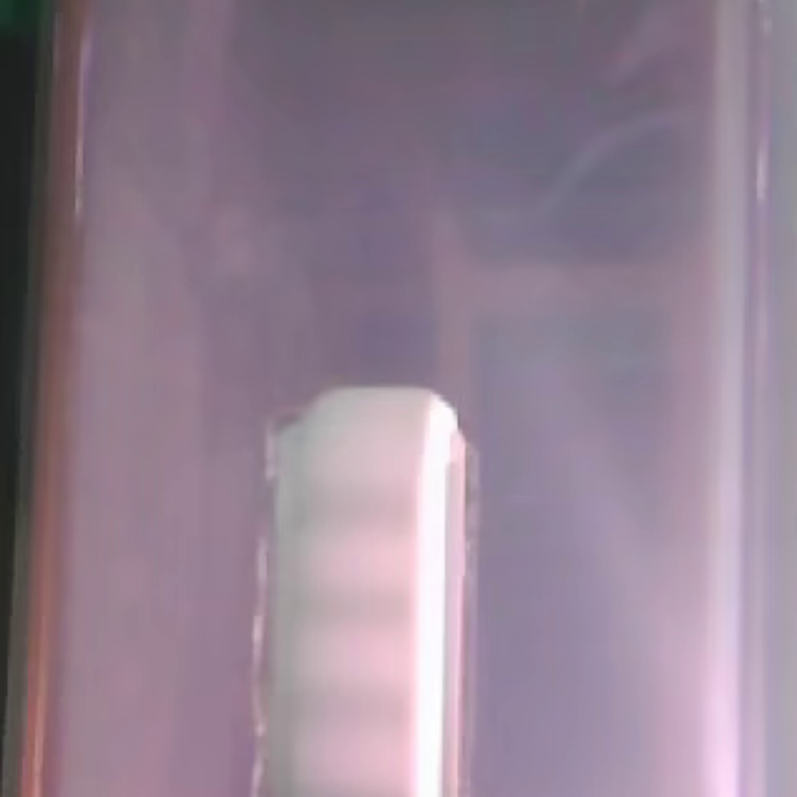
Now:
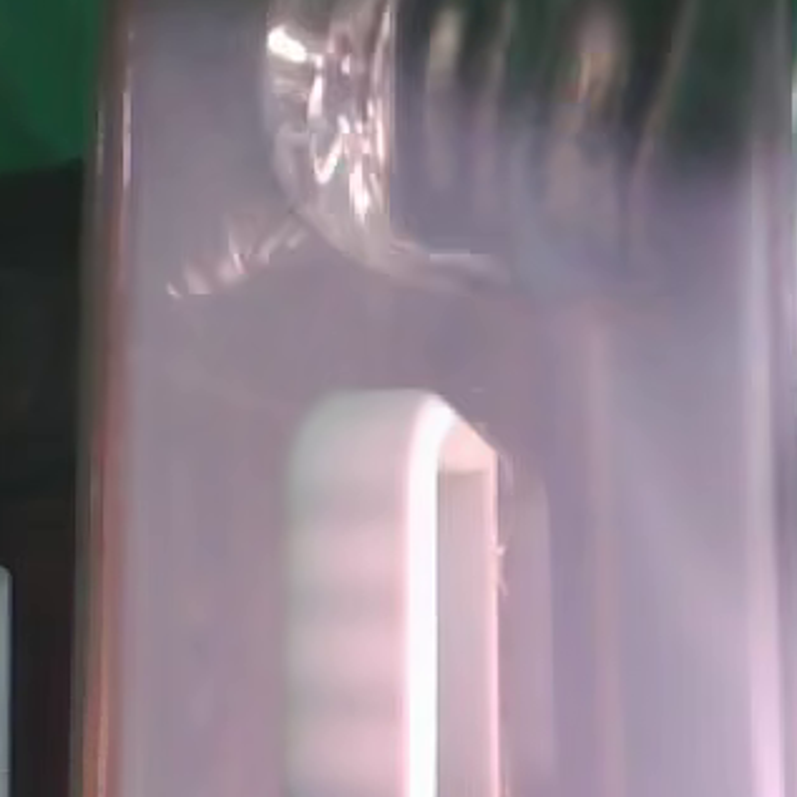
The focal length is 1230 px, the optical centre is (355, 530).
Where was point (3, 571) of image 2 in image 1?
out of view
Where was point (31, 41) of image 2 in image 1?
out of view
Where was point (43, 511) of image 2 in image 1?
out of view
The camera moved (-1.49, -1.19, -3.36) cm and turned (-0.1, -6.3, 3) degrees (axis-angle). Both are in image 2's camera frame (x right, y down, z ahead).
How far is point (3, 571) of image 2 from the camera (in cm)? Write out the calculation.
Same point in image 1: out of view, so can't triangulate
Estimated depth ≈ 32.2 cm
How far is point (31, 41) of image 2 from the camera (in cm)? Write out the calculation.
Same point in image 1: out of view, so can't triangulate
Estimated depth ≈ 47.4 cm
